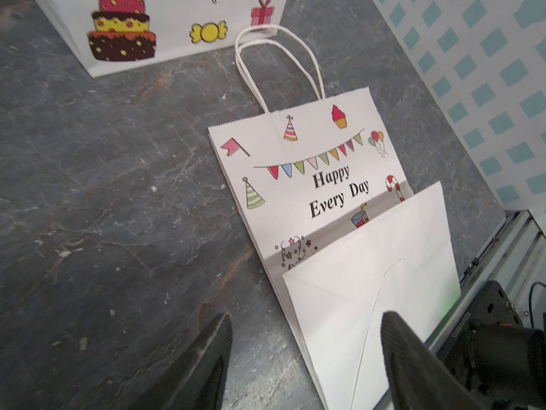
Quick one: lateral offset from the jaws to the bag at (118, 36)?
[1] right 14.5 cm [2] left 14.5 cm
[2]
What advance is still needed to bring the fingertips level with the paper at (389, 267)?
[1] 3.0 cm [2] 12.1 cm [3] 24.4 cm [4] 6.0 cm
[2]
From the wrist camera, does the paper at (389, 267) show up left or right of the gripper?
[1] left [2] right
[2]
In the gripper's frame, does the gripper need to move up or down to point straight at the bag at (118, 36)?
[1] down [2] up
[2]
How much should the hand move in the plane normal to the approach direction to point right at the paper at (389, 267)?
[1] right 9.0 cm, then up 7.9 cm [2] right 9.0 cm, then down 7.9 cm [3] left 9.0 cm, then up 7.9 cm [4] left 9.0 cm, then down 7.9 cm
[2]
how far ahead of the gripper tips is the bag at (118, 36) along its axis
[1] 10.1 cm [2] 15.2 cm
[2]
